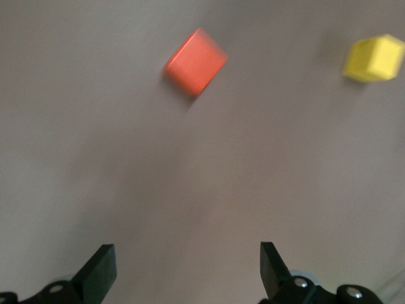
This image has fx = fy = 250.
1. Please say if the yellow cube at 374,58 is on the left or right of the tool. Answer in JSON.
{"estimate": "right"}
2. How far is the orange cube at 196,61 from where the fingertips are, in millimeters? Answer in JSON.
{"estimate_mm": 197}
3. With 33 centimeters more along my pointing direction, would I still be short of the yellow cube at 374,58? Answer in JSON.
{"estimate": false}
